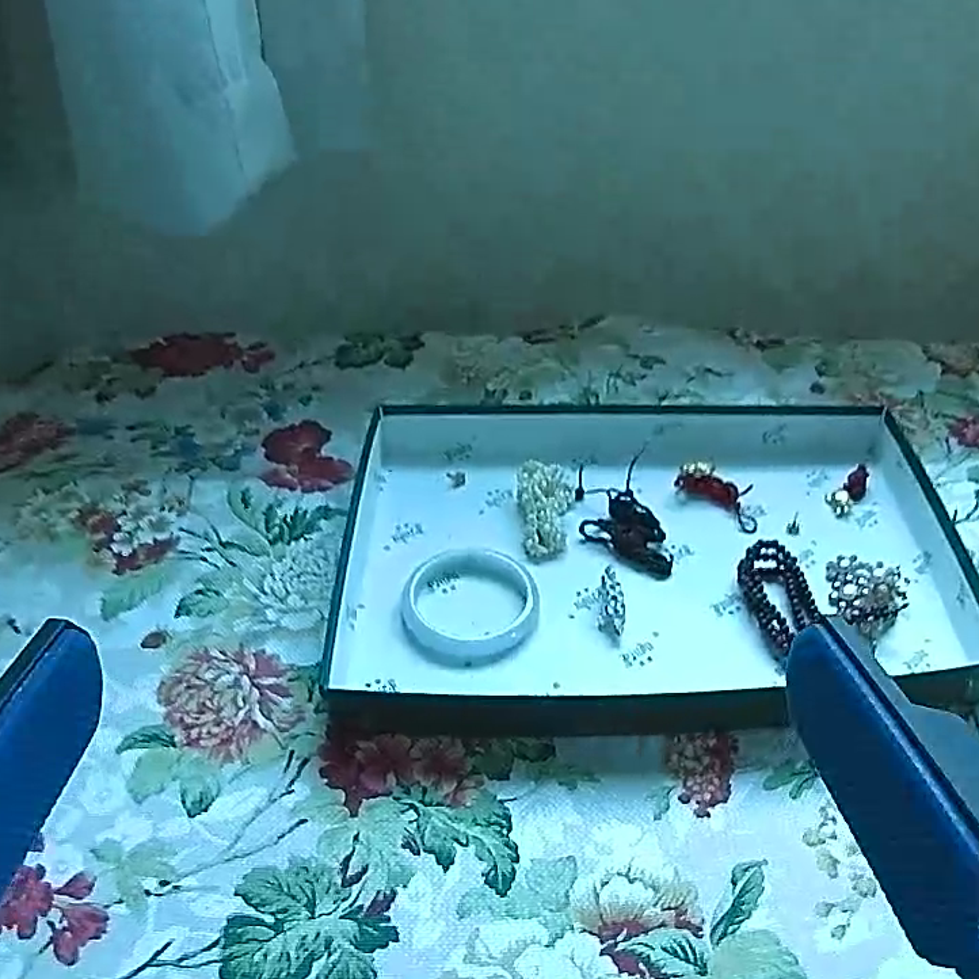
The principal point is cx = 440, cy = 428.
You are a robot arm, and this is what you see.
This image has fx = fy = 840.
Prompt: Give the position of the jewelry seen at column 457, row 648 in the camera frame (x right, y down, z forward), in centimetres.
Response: (0.6, 12.1, 39.1)

